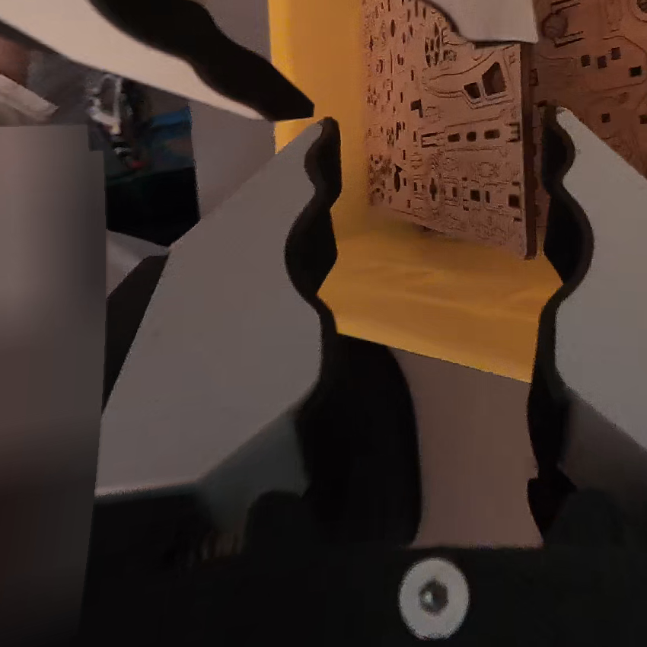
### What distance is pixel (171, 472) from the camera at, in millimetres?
approx. 73 millimetres

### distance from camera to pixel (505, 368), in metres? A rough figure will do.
approx. 0.15 metres

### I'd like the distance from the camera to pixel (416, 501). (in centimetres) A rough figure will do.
approx. 34 centimetres

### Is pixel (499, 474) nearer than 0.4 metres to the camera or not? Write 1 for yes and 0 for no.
1

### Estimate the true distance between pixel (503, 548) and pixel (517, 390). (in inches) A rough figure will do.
approx. 9 inches

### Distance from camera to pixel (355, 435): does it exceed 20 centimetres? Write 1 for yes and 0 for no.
1

